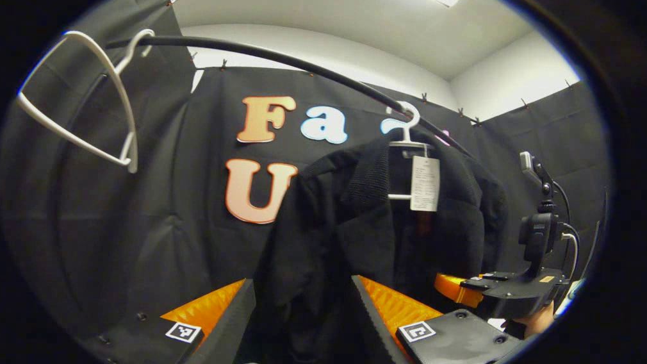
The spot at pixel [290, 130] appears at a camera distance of 0.92 meters.
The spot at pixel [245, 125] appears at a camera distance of 0.88 meters.
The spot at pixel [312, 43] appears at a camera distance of 1.33 meters.
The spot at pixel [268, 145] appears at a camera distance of 0.89 meters.
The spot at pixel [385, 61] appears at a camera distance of 1.46 meters.
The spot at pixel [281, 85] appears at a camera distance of 0.96 meters.
